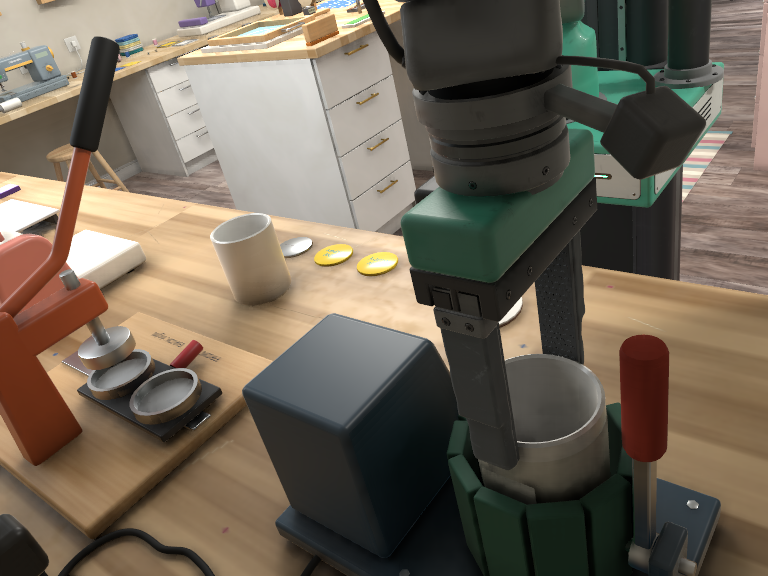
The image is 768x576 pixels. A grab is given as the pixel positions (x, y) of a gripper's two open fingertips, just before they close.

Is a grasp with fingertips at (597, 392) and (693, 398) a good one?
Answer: Yes

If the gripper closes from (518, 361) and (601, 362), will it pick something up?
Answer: No

